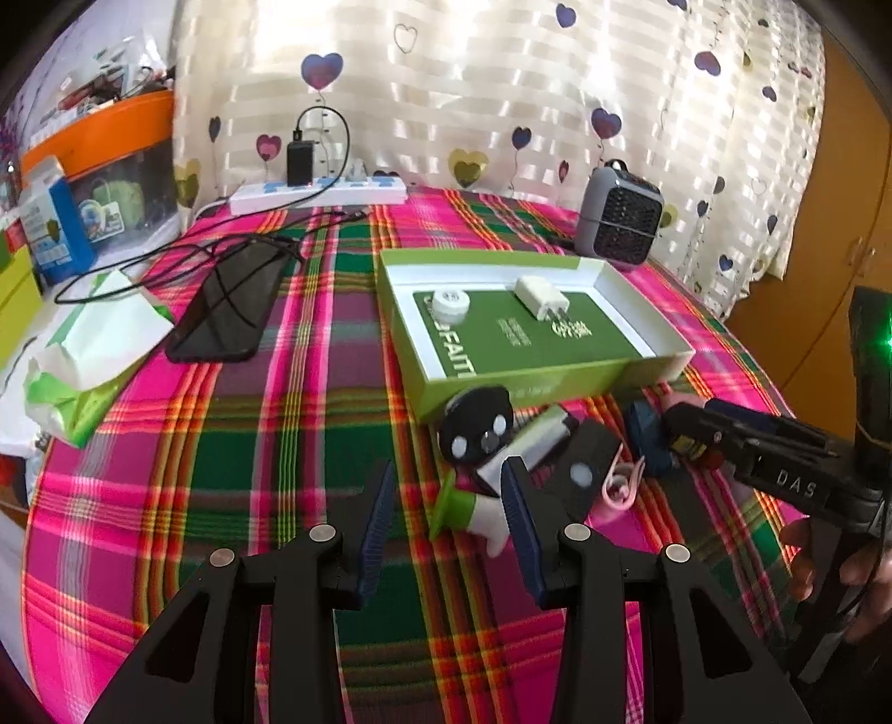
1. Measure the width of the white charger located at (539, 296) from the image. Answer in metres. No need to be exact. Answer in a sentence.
Side to side, the width of the white charger located at (539, 296) is about 0.05 m.
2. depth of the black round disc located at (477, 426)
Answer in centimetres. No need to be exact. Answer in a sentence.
The black round disc located at (477, 426) has a depth from the camera of 17 cm.
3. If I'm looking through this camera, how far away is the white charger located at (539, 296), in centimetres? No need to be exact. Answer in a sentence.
From where the picture was taken, the white charger located at (539, 296) is about 27 cm away.
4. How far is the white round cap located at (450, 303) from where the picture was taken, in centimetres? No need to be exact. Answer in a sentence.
The white round cap located at (450, 303) has a depth from the camera of 24 cm.
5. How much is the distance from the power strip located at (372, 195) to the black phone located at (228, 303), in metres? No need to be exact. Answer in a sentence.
A string stretched from the power strip located at (372, 195) to the black phone located at (228, 303) would measure 0.28 m.
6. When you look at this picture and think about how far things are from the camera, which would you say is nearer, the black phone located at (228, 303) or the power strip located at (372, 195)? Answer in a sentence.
Out of the black phone located at (228, 303) and the power strip located at (372, 195), closest to the camera is the black phone.
